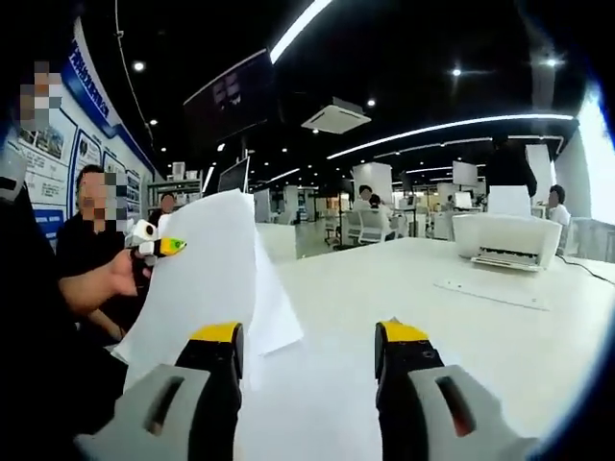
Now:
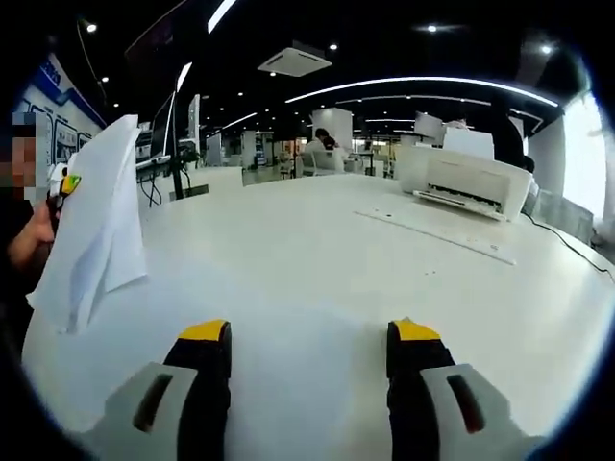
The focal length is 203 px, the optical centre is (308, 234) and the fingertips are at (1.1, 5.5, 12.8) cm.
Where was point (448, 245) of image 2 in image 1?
[501, 305]
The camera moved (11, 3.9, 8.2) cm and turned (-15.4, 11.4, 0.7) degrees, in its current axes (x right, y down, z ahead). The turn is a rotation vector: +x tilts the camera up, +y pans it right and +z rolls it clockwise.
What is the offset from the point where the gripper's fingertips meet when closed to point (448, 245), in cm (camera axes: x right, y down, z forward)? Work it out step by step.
Same point in image 1: (501, 305)
Lens distortion: too large to triangulate
Depth by eye ≈ 23.8 cm
Right of the camera ≈ 19.9 cm
Down from the camera ≈ 1.6 cm
Offset = (right, down, depth) - fingertips = (19.9, 1.6, 23.8) - (1.1, 5.5, 12.8) = (18.8, -3.9, 11.0) cm
Between the fingers? no
